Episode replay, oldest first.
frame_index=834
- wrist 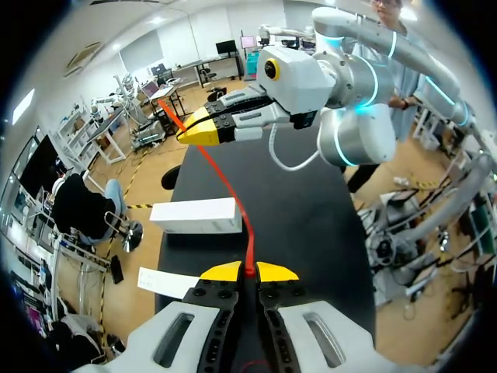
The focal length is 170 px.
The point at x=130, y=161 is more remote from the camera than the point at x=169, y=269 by 1803 mm.
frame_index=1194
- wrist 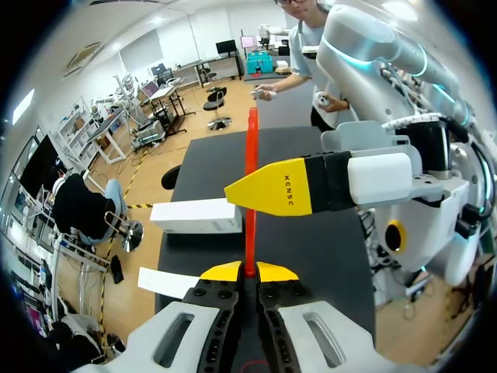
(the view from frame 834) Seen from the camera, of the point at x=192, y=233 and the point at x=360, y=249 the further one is the point at x=192, y=233.
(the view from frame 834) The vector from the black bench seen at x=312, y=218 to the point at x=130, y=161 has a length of 2965 mm.
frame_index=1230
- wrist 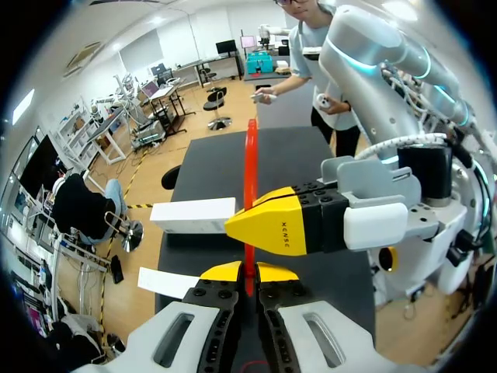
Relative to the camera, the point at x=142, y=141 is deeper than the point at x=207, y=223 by 1797 mm.
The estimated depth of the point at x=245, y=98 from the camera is 2906 mm.
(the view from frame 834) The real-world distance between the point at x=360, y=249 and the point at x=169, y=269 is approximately 618 mm.
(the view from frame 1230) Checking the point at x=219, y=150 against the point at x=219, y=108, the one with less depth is the point at x=219, y=150.
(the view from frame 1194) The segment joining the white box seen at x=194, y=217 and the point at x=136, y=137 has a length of 2886 mm.
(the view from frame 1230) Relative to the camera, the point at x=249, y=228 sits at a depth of 87 mm.
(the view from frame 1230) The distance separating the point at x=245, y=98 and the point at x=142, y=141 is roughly 2095 mm.
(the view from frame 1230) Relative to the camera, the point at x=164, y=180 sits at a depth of 893 mm.
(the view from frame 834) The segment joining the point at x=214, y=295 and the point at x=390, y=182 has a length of 2099 mm.
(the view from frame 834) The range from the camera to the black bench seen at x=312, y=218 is 501 mm.
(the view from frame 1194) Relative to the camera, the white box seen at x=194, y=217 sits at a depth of 427 mm.
